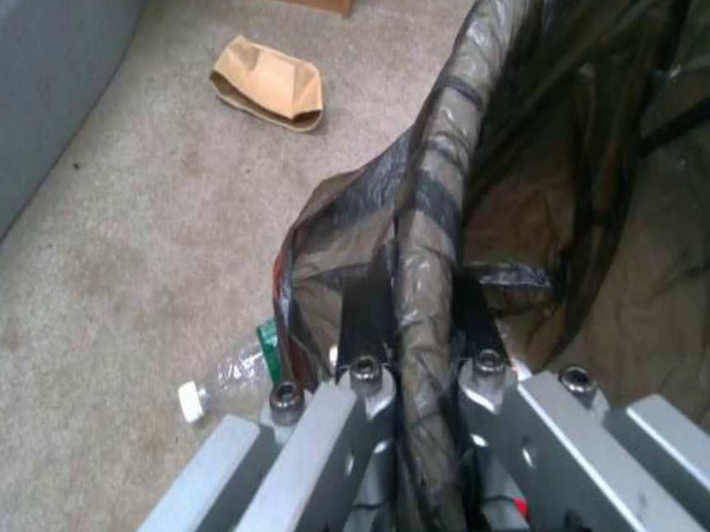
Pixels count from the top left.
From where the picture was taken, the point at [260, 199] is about 25 in away.
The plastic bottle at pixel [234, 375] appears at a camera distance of 18 in.
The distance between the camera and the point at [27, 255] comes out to 22 in.
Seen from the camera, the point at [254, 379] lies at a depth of 18 in.
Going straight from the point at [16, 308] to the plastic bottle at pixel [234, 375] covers 11 in.
